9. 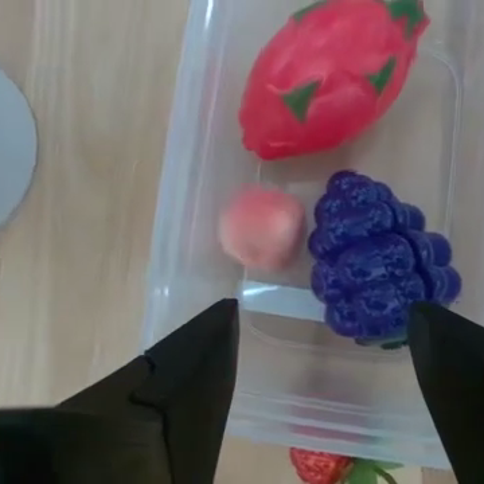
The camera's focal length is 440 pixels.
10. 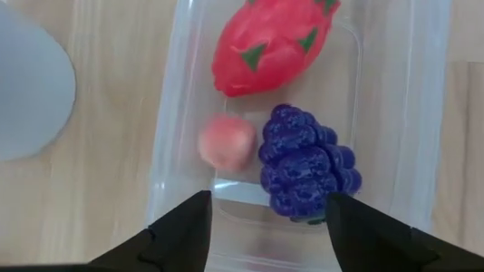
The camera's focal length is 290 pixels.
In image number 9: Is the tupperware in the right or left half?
Right.
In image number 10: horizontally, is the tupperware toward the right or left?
Right.
